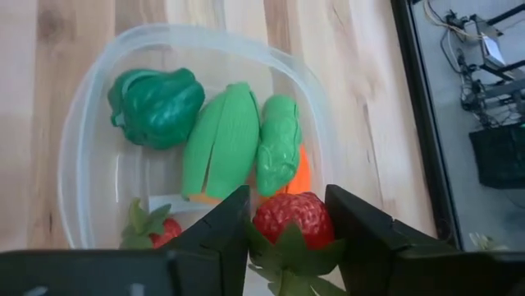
Q: Suppose a leash fixed at the camera lets a toy go as far as the corn husk at most. Could the toy get to the red strawberry near column 293, row 218? Answer in JSON.
A: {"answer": "yes"}
Q: If the camera fired its flash, would the red strawberry near column 293, row 218 catch less of that light than the corn husk? Answer in JSON.
A: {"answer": "no"}
Q: Which direction, right or left, should a viewer glance to move from the red strawberry near column 293, row 218 over to the green pepper near column 156, row 104 in this picture? Answer in JSON.
A: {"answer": "left"}
Q: Reading the image from its top edge downward, does the red strawberry near column 293, row 218 come after the corn husk? Answer in JSON.
A: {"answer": "yes"}
Q: To put a marker next to the red strawberry near column 293, row 218 on the side nearest the green pepper near column 156, row 104, should it go on the right or left of the red strawberry near column 293, row 218 in the photo? Answer in JSON.
A: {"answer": "left"}
